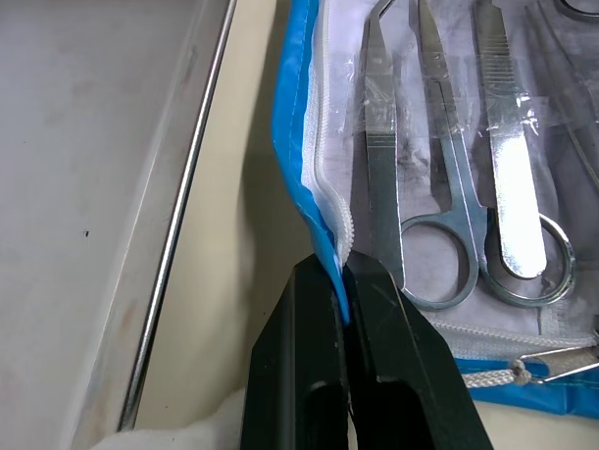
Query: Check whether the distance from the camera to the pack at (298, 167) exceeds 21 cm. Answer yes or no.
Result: no
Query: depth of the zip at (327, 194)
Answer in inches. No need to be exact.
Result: About 4 in.
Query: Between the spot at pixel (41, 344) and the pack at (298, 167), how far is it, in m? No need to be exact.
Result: That's roughly 0.10 m.
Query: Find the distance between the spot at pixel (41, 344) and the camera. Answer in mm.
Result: The spot at pixel (41, 344) sits about 117 mm away.
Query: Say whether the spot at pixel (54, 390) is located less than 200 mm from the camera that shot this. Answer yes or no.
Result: yes
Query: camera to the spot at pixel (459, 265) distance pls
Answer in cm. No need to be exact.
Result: Close to 10 cm.
